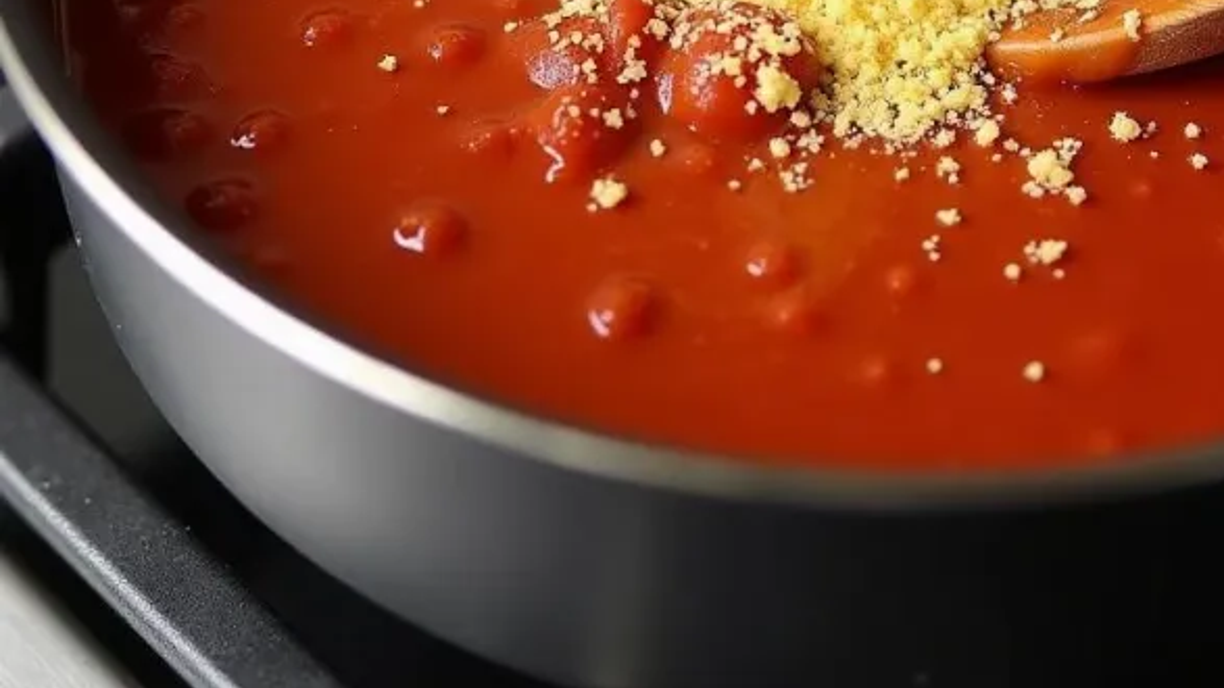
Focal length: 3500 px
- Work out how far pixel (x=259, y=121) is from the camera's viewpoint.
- 57.0 centimetres
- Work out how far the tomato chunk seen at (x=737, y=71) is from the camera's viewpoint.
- 55.6 centimetres
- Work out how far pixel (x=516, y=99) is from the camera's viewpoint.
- 57.1 centimetres
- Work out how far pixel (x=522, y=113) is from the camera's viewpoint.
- 56.8 centimetres
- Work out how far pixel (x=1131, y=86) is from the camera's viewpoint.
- 57.6 centimetres
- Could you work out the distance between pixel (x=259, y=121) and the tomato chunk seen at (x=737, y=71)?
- 8.0 centimetres
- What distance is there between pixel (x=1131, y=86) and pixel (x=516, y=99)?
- 10.1 centimetres
